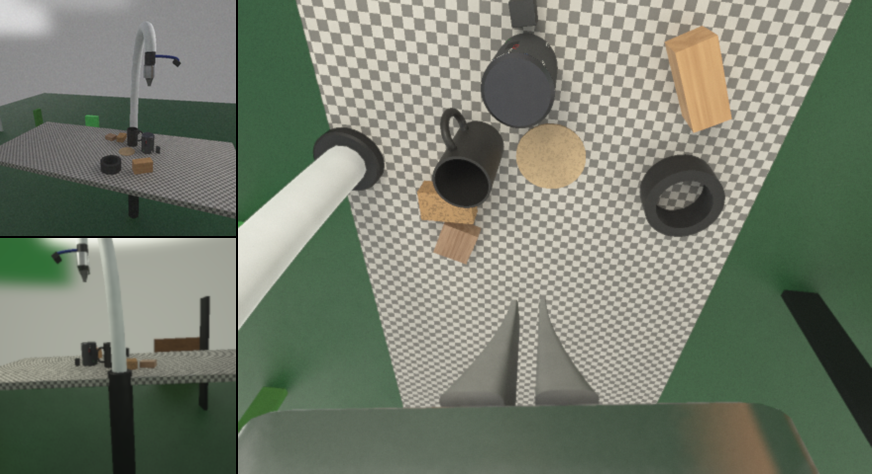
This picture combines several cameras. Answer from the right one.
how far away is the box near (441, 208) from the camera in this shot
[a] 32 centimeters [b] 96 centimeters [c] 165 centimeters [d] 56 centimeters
d
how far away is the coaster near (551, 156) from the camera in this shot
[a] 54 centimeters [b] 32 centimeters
a
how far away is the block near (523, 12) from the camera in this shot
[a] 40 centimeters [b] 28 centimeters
a
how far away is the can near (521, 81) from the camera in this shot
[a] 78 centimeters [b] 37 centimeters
b
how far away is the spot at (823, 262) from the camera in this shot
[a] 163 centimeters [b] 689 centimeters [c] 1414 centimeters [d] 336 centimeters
a
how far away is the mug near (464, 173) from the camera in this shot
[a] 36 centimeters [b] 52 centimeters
b
